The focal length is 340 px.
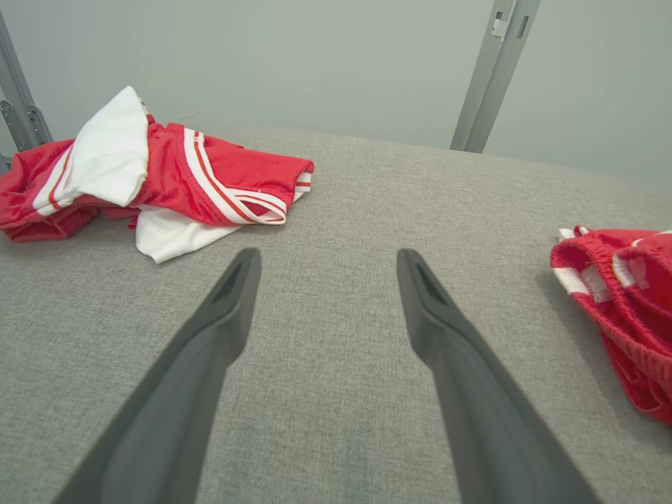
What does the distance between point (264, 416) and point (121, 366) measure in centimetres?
8.1

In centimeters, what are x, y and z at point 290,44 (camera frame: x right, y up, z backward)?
(-8.5, 39.7, -63.0)

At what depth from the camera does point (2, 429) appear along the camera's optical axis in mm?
146

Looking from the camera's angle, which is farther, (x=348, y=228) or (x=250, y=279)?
(x=348, y=228)

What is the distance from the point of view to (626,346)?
0.178 metres

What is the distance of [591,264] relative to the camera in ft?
0.739

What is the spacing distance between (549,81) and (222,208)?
688mm

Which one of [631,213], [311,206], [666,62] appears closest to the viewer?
[311,206]

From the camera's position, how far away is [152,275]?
218mm

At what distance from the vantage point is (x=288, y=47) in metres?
0.635

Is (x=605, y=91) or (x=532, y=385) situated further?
(x=605, y=91)

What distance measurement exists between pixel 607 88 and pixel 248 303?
827mm

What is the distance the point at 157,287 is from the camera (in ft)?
0.693

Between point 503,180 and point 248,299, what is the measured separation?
1.149 feet

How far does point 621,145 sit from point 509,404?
87.5 cm

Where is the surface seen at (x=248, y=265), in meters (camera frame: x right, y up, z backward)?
(-0.024, -0.004, -0.094)

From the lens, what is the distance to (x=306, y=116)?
718 millimetres

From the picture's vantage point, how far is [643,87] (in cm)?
62.8

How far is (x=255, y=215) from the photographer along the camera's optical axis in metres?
0.243

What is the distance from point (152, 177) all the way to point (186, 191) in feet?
0.079

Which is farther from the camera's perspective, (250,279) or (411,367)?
(411,367)

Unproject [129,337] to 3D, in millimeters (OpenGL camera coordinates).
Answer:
(-115, -48, -185)

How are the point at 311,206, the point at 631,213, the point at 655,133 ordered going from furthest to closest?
the point at 655,133, the point at 631,213, the point at 311,206
